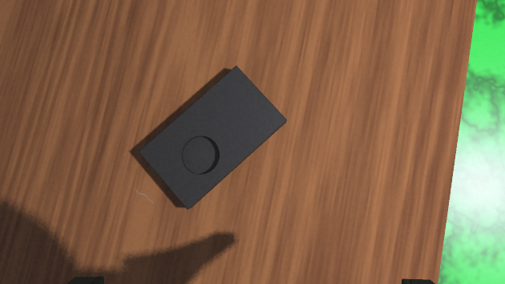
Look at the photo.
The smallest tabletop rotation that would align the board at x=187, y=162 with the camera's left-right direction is 42 degrees.
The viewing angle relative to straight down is 5 degrees.
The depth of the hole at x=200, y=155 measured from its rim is 3 mm.
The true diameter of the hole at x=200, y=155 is 20 mm.
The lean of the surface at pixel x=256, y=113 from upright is 90 degrees.
